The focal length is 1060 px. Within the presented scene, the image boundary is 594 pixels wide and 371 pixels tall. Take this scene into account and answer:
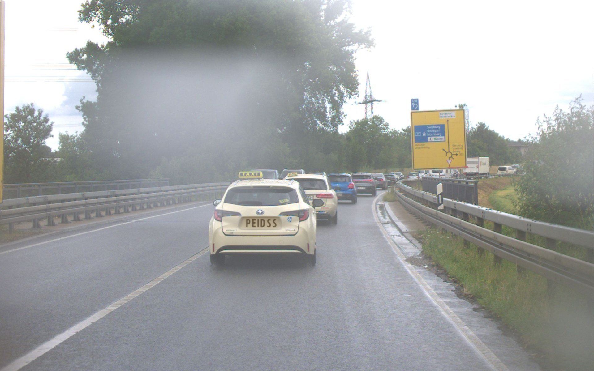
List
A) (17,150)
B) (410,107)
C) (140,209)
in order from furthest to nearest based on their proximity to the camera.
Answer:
(410,107) → (140,209) → (17,150)

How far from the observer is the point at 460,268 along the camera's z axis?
16.2 m

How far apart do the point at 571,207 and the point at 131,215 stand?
18.1 m

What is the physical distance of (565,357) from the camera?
8.31m

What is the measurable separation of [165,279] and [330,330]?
17.9ft

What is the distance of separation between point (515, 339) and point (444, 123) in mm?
70609

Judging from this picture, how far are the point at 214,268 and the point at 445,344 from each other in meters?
7.83

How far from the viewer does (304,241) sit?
1653 cm

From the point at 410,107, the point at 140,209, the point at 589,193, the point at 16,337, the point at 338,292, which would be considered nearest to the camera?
the point at 16,337

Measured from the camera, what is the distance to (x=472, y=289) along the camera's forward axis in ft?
46.2

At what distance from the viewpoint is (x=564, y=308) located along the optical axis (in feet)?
36.1

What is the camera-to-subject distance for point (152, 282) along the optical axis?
1508cm

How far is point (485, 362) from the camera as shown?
8.66 m

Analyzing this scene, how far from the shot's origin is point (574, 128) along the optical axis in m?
20.2

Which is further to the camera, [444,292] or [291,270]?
[291,270]

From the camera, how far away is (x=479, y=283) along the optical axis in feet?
47.2

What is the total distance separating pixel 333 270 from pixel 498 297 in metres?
4.74

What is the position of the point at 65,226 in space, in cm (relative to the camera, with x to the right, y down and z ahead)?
(-610, 117, 2814)

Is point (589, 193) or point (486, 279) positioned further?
point (589, 193)

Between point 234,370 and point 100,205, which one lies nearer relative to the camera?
point 234,370

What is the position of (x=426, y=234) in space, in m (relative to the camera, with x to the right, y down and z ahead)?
(3.07, 1.23, 24.81)

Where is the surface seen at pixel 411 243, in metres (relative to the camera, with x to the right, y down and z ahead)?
(2.56, 1.35, 23.17)

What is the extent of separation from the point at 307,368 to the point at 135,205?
30111 mm
